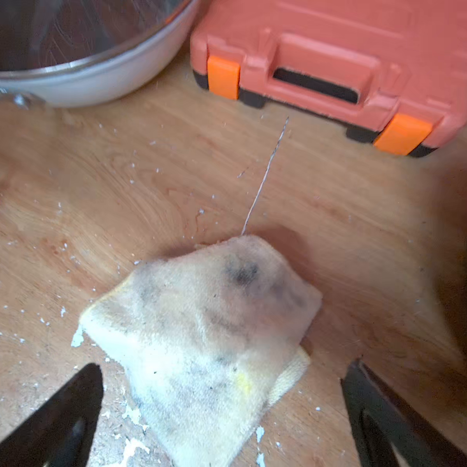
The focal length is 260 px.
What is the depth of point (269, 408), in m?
0.206
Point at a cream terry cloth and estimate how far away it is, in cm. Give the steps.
Pixel: (202, 323)
Opposite edges: (134, 399), (306, 283)
Apparent span = sqrt((306 - 134)^2 + (399 - 283)^2) = 207 px
Actual span ≈ 15.5 cm
Distance = focal length * actual span / apparent span = 260 * 15.5 / 207 = 19.5 cm
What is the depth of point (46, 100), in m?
0.233
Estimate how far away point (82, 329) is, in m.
0.227
